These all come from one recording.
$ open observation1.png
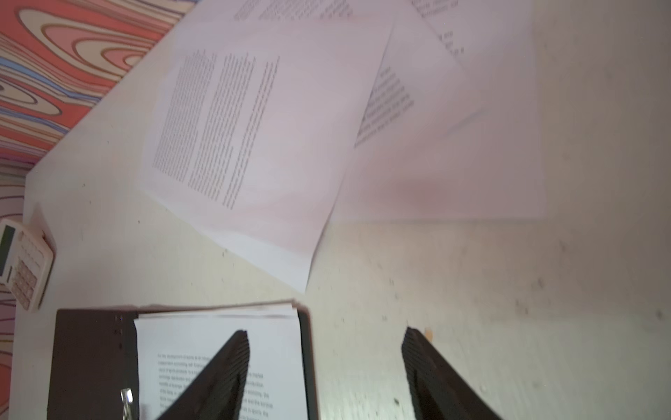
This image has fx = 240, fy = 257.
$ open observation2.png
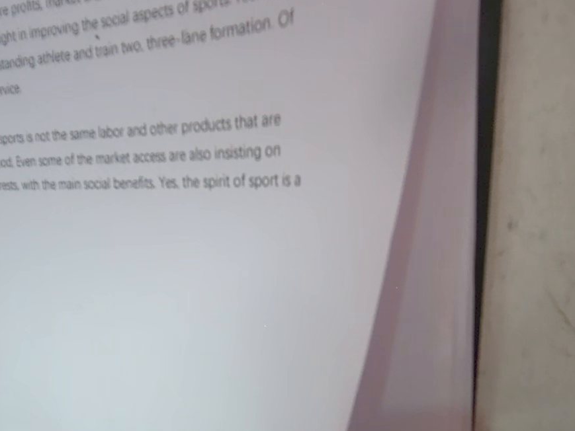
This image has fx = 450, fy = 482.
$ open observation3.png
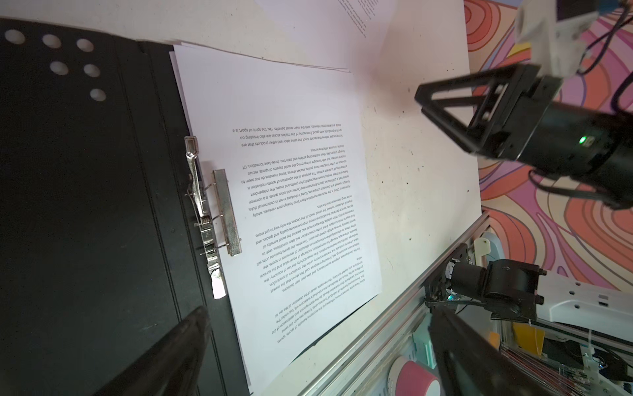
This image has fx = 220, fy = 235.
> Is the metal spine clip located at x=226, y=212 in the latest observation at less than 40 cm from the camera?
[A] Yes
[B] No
A
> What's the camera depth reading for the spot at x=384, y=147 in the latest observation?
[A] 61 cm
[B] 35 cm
B
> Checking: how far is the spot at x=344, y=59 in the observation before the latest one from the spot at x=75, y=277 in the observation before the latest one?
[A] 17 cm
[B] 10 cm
B
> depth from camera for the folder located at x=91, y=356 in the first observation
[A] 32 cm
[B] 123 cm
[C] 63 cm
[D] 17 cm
A
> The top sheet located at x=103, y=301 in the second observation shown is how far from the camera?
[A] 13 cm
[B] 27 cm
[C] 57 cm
A
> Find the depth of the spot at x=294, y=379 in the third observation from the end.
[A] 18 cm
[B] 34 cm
A
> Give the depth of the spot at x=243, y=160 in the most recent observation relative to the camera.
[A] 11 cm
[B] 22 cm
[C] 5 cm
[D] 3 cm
B
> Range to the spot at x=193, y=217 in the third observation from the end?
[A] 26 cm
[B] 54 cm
A
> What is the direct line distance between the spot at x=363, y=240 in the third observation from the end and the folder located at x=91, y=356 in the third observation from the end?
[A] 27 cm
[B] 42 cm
B
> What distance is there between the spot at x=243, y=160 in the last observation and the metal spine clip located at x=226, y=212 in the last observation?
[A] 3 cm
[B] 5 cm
B
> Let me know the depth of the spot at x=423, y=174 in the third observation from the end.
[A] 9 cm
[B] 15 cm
B
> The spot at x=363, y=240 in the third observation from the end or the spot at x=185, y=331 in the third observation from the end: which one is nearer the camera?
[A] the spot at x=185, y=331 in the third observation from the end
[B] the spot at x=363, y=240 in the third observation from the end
B
